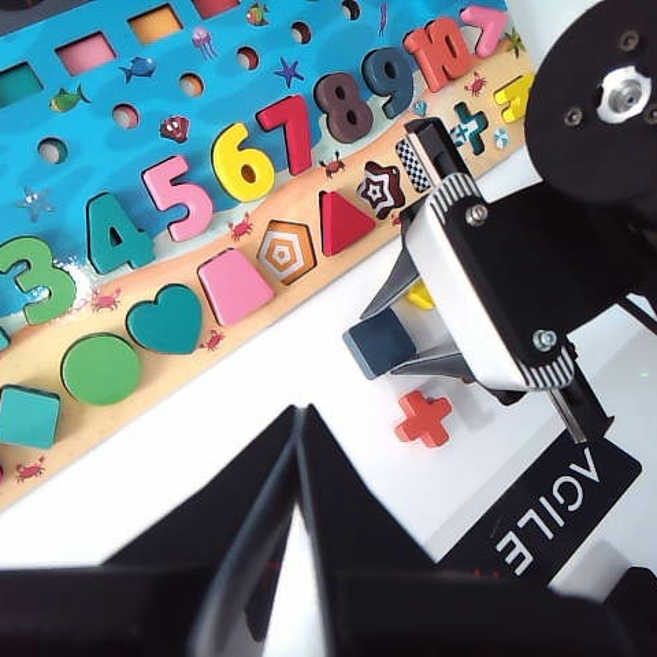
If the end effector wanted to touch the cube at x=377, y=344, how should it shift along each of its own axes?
right 2.3 centimeters / down 8.6 centimeters / forward 19.9 centimeters

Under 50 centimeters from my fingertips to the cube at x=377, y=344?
yes

